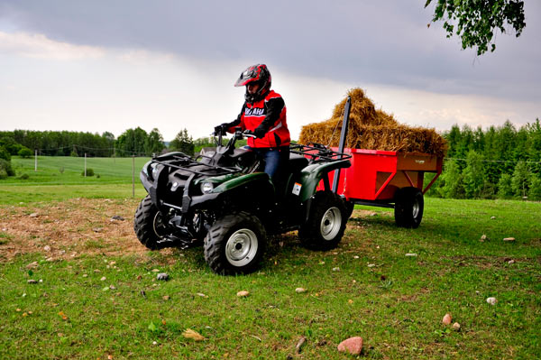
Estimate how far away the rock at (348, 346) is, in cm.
387.7
